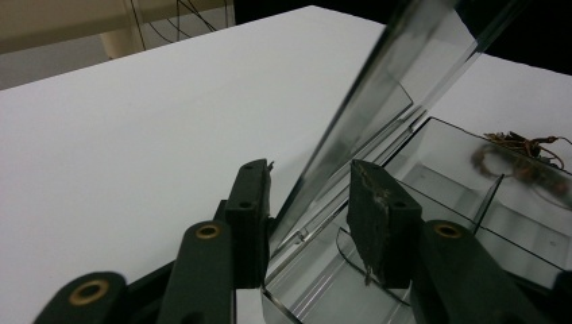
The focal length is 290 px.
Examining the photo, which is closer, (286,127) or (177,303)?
(177,303)

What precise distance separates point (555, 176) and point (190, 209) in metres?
0.242

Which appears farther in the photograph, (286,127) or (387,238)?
(286,127)

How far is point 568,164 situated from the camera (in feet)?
0.887

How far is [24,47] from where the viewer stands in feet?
3.867

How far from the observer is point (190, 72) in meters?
0.368

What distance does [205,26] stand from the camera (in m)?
1.322

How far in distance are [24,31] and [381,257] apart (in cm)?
159.6

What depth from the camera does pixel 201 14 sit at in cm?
127.6

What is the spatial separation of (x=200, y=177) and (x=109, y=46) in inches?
54.56

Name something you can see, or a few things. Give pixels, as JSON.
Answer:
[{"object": "lid", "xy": [377, 101]}]

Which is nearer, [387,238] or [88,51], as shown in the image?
[387,238]

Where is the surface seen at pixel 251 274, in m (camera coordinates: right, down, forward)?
(-0.009, 0.028, 0.073)

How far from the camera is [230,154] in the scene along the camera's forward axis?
25.5 centimetres

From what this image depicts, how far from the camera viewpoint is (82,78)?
0.339 meters

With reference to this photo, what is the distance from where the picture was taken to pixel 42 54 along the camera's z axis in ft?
4.981

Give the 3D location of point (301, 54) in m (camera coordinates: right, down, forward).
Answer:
(0.023, -0.159, 0.431)

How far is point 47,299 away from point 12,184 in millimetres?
110
